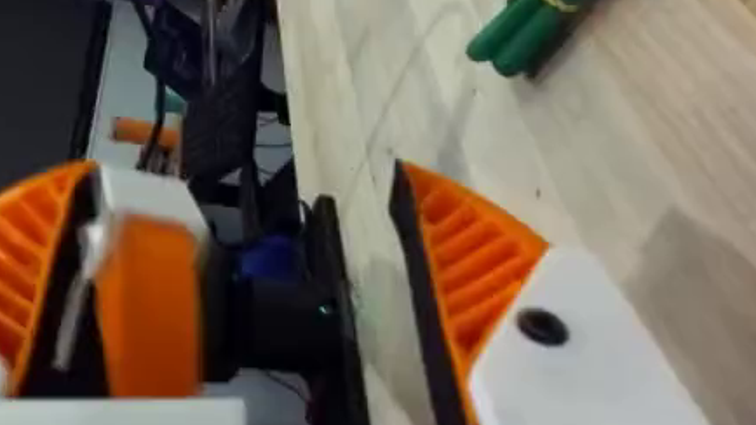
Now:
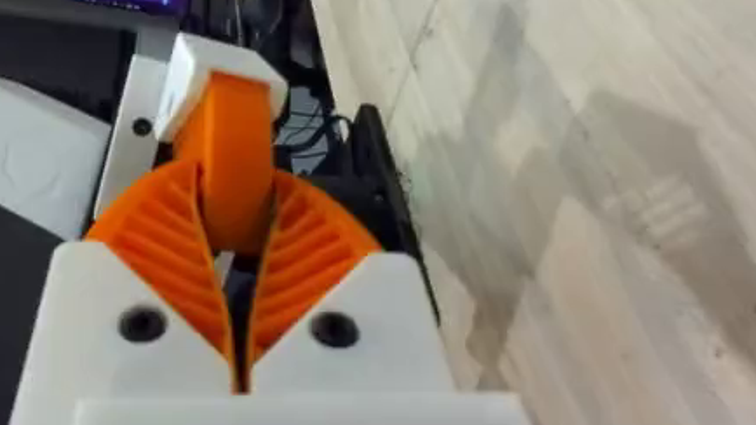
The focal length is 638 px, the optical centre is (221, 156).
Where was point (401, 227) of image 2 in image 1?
[346, 344]
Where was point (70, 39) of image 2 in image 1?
[43, 7]
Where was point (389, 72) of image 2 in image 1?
[349, 168]
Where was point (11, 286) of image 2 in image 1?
out of view
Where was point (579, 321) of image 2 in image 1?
out of view
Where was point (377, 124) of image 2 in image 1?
[332, 220]
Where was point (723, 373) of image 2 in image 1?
out of view
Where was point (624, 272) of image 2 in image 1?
out of view
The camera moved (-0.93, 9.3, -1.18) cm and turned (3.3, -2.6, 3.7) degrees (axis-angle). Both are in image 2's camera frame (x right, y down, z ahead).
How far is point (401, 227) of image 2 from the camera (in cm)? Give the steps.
Same point in image 1: (346, 344)
Lens distortion: small
Without the rotation = (346, 344) rotated by (-3.3, 2.6, -3.7) degrees = (392, 377)
Parallax in y = 377 - 227 = 150 px
Pixels from centre = 377 - 156 = 221 px
Depth = (focal length · move down - pixels from centre · move ahead) / parallax = (638 · 9.3 - 221 · (-1.18)) / 150 = (5933.4 - (-260.78)) / 150 = 6194.18 / 150 = 41.3 cm
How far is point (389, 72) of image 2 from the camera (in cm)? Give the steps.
Same point in image 1: (349, 168)
Lens distortion: small
Without the rotation = (349, 168) rotated by (-3.3, 2.6, -3.7) degrees = (381, 196)
Parallax in y = 196 - 72 = 124 px
Pixels from centre = 196 - 156 = 40 px
Depth = (focal length · move down - pixels from centre · move ahead) / parallax = (638 · 9.3 - 40 · (-1.18)) / 124 = (5933.4 - (-47.2)) / 124 = 5980.6 / 124 = 48.2 cm
